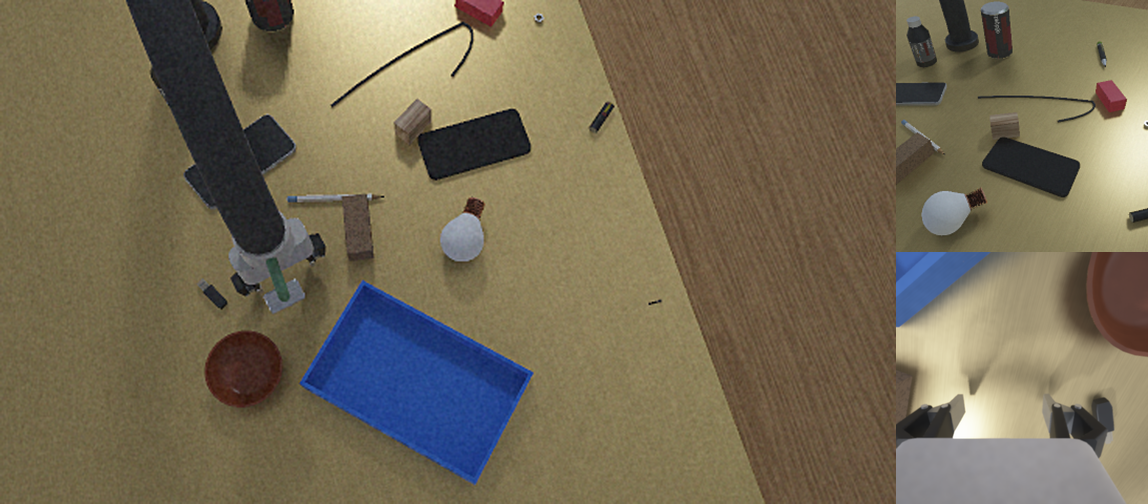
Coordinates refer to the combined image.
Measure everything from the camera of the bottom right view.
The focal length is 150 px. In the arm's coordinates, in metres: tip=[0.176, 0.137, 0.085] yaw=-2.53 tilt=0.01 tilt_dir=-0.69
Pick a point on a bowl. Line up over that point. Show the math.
Bowl: pixel (1136, 300)
Spot straight below the gripper: (1004, 397)
Gap right in the picture ~ 0.102 m
Gap up in the picture ~ 0.083 m
Picture right, in the arm's axes = (cos(yaw), sin(yaw)) = (cos(-2.53), sin(-2.53)) = (-0.819, -0.574)
Picture up, in the arm's axes = (-sin(yaw), cos(yaw)) = (0.574, -0.819)
Move = gap right * picture right + gap up * picture up = 0.102 * (-0.819, -0.574) + 0.083 * (0.574, -0.819) = (-0.036, -0.127) m
Target = tip + move = (0.176, 0.137) + (-0.036, -0.127) = (0.140, 0.010) m
Length of the move = sqrt((-0.036)**2 + (-0.127)**2) = 0.132 m
Lined up before moving (within 0.02 m)? 0.132 >= 0.02, so no
